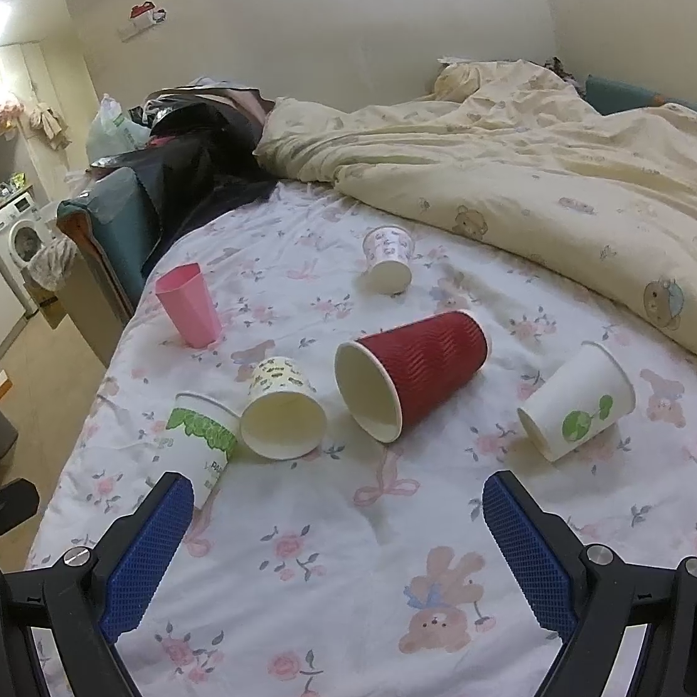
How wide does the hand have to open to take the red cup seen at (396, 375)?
0.073 meters
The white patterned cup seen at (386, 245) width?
0.052 meters
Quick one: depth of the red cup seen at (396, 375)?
0.277 meters
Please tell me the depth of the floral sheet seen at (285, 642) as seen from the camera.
0.211 meters
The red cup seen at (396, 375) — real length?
0.135 meters
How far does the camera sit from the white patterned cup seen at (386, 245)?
0.460 meters
